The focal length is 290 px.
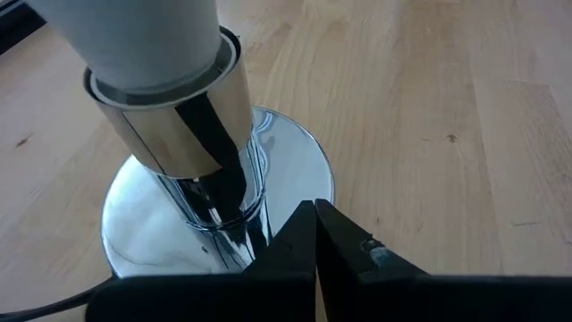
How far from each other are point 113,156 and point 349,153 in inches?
5.84

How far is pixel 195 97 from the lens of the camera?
69mm

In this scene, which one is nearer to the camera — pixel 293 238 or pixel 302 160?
pixel 293 238

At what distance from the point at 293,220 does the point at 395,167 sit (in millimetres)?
100

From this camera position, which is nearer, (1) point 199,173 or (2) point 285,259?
(2) point 285,259

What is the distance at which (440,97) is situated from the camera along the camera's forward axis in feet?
0.640

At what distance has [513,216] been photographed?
0.480 feet

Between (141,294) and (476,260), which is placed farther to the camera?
(476,260)

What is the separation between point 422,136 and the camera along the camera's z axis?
0.582 feet

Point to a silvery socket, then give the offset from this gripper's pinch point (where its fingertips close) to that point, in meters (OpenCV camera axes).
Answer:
(193, 125), offset (-0.035, -0.029, -0.035)

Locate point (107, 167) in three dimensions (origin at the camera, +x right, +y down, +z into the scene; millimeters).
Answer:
(-113, 3, 179)

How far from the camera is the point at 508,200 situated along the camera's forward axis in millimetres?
151

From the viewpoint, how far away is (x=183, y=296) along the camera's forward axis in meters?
0.035

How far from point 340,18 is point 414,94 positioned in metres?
0.105

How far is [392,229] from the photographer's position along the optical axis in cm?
14.5

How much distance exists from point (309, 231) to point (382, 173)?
0.324 ft

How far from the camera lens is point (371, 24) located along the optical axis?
24.5 cm

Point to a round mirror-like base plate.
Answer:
[134,223]

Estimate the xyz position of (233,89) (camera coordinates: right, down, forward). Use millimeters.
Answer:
(-14, -19, 76)
